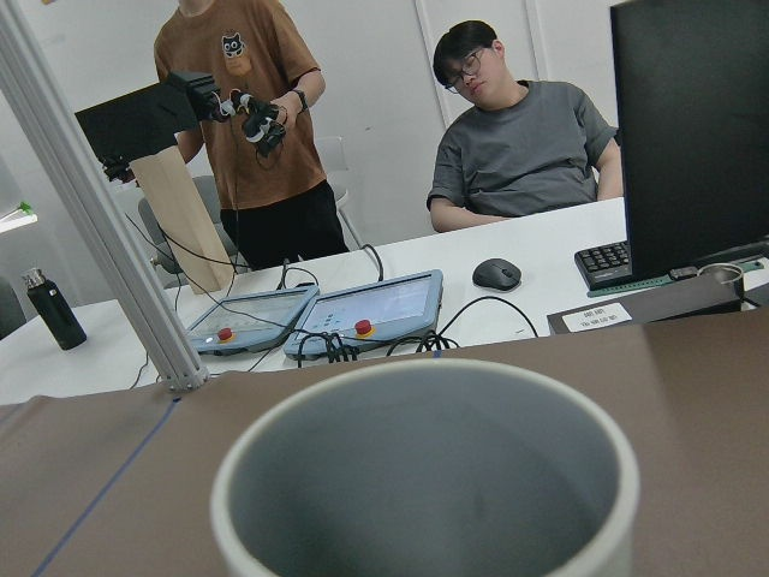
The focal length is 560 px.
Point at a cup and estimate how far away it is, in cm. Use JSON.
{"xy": [428, 468], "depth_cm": 15.5}
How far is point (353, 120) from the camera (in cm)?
255.1
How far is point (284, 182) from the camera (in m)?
1.784
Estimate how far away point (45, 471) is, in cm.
77.8
